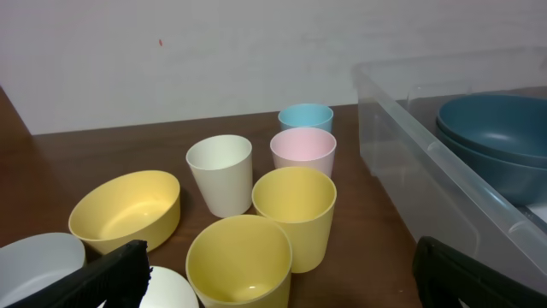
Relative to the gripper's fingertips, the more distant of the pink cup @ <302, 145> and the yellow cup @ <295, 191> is the pink cup.
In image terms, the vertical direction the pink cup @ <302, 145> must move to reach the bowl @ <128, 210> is down.
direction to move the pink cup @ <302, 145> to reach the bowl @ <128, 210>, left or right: left
